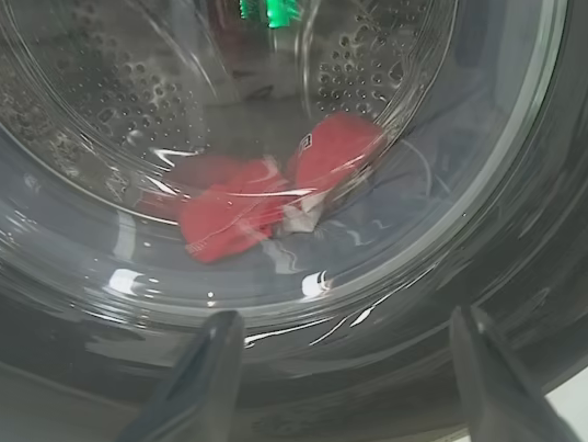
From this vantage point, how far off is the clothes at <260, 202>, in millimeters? 358 mm
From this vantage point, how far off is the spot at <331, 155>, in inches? 13.8 in
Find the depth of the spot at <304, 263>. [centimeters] 33.1 cm
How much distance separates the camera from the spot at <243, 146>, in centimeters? 35.9 cm
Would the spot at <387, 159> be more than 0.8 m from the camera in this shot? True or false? false
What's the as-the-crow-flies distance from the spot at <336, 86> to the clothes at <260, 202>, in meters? 0.090 m
